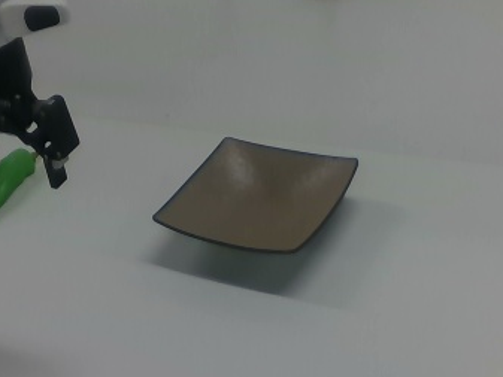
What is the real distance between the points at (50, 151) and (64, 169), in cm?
3.2
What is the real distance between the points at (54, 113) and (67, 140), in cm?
3.8
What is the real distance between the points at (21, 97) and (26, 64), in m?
0.032
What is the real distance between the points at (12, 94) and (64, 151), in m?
0.075
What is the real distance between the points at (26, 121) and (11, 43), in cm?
8.0
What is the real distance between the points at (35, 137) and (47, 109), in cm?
4.4
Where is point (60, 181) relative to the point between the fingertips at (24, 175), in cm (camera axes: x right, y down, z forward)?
4.4, 0.6, -3.4
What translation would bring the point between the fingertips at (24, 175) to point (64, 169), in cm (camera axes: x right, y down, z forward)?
4.8, -0.6, -3.3
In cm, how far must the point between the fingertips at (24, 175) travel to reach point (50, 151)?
7.2
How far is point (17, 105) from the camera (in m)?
0.890
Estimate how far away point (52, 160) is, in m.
0.921
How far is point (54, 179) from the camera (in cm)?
93.5
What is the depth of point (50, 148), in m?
0.912
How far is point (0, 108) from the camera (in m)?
0.904
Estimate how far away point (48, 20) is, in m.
0.852
